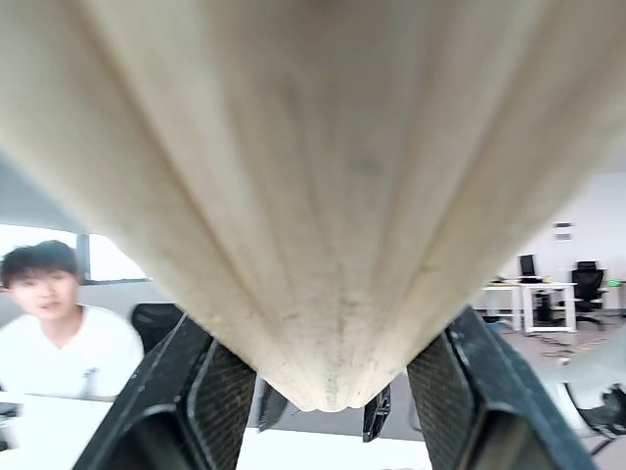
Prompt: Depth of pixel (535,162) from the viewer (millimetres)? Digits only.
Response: 39

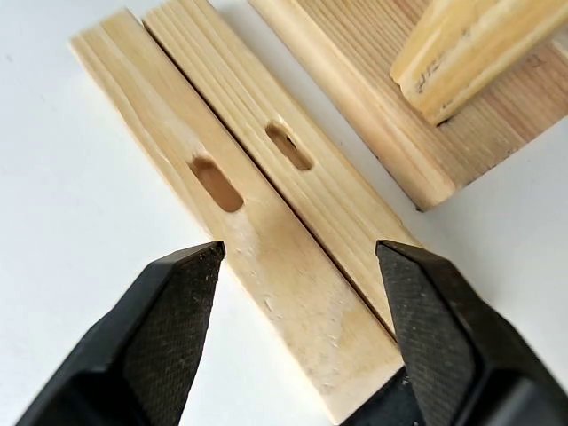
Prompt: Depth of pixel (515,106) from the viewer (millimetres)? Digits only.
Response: 150

